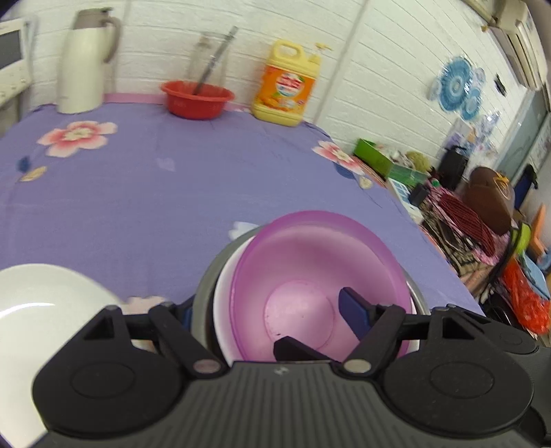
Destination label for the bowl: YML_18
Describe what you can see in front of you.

Your black gripper is in the foreground, with a pink-purple bowl right by its fingers and a white round dish to the left. Further back on the table are a red basin, a yellow bottle and a pale jug in front of a white brick wall. On the right there is a clutter of assorted items, with dark bottles on shelves behind.

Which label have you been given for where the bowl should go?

The bowl should go to YML_18.

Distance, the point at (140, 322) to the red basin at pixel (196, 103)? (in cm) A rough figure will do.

~53 cm.

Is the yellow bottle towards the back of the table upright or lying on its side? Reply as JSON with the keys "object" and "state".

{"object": "yellow bottle", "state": "upright"}

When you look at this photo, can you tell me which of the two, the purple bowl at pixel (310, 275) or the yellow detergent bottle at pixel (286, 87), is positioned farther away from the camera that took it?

The yellow detergent bottle.

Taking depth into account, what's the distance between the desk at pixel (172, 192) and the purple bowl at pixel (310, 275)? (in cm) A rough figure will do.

~23 cm.

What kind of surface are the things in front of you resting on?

They are on a table with a bluish-purple covering that has a floral pattern.

